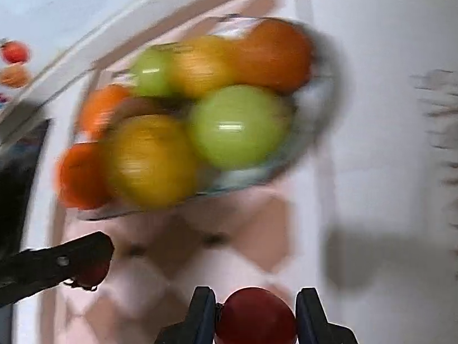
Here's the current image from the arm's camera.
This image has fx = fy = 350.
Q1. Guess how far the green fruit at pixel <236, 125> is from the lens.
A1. 19.5 cm.

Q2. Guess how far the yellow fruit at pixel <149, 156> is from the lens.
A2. 19.2 cm.

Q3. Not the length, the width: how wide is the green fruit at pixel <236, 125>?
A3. 6.2 cm.

